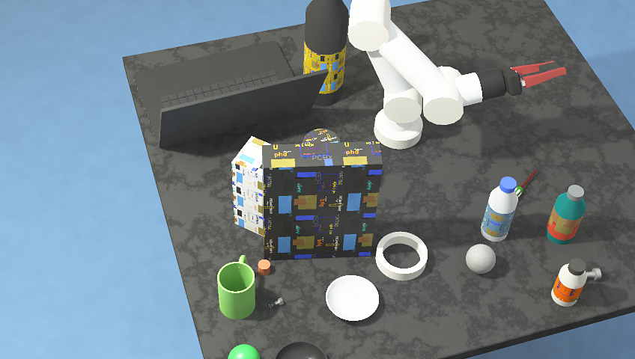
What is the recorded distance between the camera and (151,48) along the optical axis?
3.16 metres

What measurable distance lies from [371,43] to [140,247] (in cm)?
110.6

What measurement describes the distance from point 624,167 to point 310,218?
728mm

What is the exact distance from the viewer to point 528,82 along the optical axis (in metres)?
1.85

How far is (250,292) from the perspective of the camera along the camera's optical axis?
68.05 inches

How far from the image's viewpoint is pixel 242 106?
1.94m

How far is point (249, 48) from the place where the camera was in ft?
7.28

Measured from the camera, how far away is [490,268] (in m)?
1.83

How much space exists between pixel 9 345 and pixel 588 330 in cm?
150.2

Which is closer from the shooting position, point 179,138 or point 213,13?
point 179,138

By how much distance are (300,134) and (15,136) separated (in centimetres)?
120.1

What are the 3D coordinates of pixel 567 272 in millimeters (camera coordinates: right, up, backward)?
(458, -170, -1765)

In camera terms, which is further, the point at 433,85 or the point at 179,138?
the point at 179,138

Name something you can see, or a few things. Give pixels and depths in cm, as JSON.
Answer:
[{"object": "bottle", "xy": [499, 210], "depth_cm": 183.5}, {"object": "bowl", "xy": [352, 298], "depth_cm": 181.1}]

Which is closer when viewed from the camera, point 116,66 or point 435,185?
point 435,185

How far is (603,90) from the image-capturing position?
2.19 metres

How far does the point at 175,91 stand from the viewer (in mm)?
2121

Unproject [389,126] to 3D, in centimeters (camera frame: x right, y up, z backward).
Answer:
(15.1, 11.3, -204.3)
